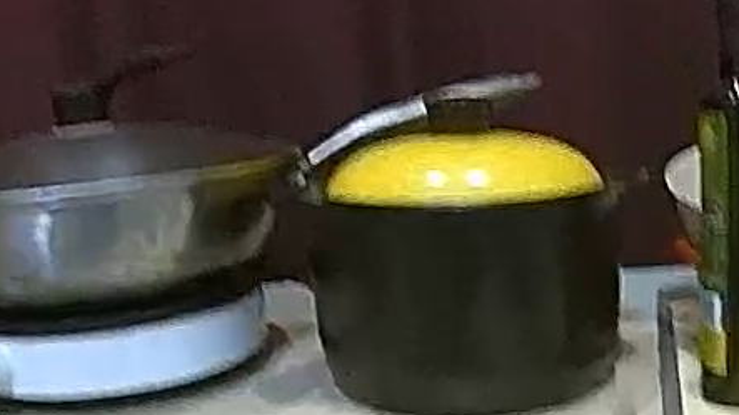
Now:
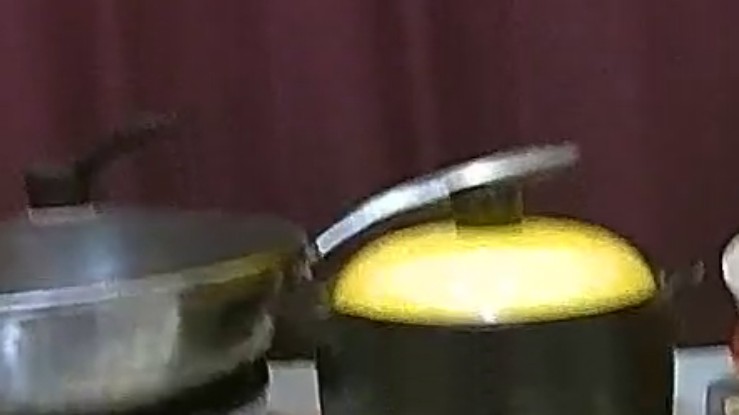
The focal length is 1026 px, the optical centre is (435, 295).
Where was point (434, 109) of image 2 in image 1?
[412, 42]
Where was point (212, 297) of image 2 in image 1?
[221, 191]
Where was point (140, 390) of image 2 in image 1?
[156, 275]
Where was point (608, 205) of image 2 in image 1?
[563, 120]
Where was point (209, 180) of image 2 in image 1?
[206, 108]
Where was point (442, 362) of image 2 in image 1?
[420, 257]
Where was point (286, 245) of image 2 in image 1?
[283, 154]
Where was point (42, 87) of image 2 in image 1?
[51, 25]
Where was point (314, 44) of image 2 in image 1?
out of view
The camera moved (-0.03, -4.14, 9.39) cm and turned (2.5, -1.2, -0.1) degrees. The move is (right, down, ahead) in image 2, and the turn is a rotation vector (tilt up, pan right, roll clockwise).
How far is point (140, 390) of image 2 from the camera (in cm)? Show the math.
In image 1: (156, 275)
Lens distortion: too large to triangulate
Depth by eye ≈ 58.7 cm
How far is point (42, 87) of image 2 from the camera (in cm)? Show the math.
In image 1: (51, 25)
Lens distortion: too large to triangulate
Depth by eye ≈ 98.5 cm
